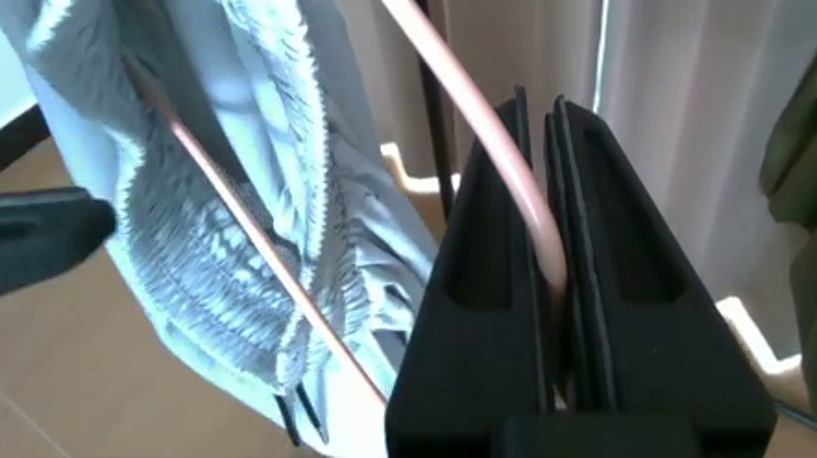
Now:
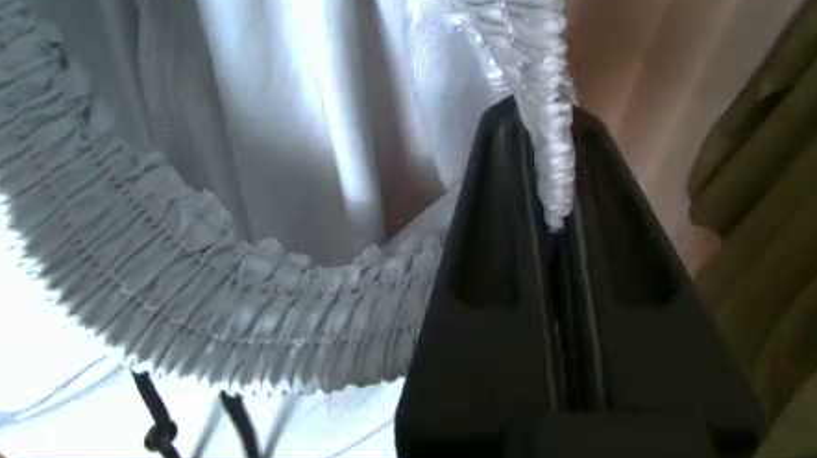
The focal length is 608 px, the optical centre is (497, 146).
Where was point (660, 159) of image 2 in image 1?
[731, 159]
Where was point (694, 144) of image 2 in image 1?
[761, 145]
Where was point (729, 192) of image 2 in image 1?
[806, 187]
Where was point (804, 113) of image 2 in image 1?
out of view
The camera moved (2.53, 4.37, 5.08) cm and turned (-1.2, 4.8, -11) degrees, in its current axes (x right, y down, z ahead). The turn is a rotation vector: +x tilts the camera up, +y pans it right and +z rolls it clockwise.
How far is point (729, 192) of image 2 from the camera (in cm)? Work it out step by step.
Same point in image 1: (806, 187)
Lens distortion: small
With the camera's turn undone = (806, 187) rotated by (1.2, -4.8, 11) degrees = (733, 224)
Shift in y = 224 - 192 = 32 px
Pixels from centre = 224 - 146 = 78 px
Depth = (focal length * move down - pixels from centre * move ahead) / shift = (608 * 4.37 - 78 * 5.08) / 32 = (2656.96 - 396.24) / 32 = 2260.72 / 32 = 70.6 cm
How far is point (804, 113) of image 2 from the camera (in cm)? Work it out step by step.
Same point in image 1: out of view, so can't triangulate
Depth by eye: about 58.3 cm
